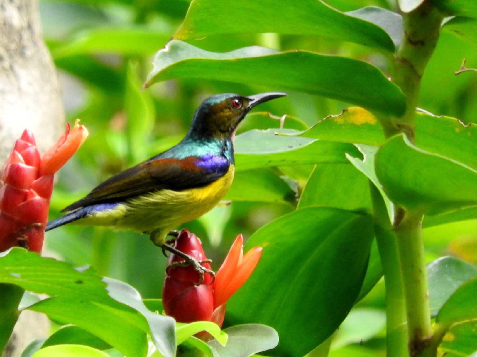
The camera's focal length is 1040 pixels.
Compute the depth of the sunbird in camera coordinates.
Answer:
533 millimeters
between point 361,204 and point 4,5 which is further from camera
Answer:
point 4,5
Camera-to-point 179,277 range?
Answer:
387 millimeters
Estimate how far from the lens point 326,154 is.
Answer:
416 millimeters
